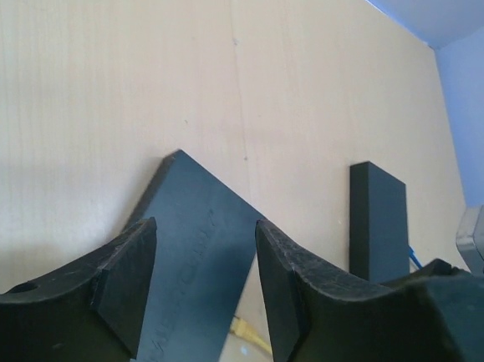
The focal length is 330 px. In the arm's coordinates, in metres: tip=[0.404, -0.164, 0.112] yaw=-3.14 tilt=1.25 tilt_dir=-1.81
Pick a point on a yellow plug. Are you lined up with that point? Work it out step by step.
Yellow plug: at (242, 329)
Spot straight below the gripper: (127, 245)
Error right in the image: about 0.091 m
Error up in the image: about -0.059 m
Image right, in the arm's axes = (cos(yaw), sin(yaw)) = (cos(-3.14), sin(-3.14)) = (-1.000, -0.002)
Image up, in the arm's axes = (-sin(yaw), cos(yaw)) = (0.002, -1.000)
Move = error right * image right + error up * image up = 0.091 * (-1.000, -0.002) + (-0.059) * (0.002, -1.000) = (-0.091, 0.059) m
New position = tip + move = (0.404, -0.164) + (-0.091, 0.059) = (0.313, -0.105) m
Length of the move = sqrt((-0.091)^2 + 0.059^2) = 0.108 m
Lined up (within 0.02 m)? 0.108 >= 0.02, so no
